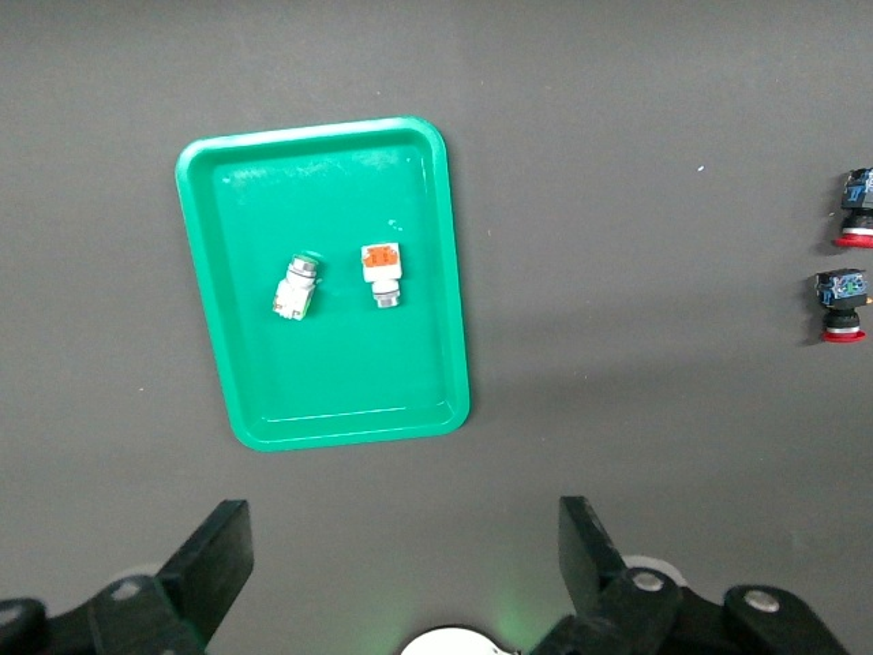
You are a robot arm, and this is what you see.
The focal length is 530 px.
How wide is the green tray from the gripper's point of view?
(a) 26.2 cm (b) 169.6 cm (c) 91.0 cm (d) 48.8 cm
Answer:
(a) 26.2 cm
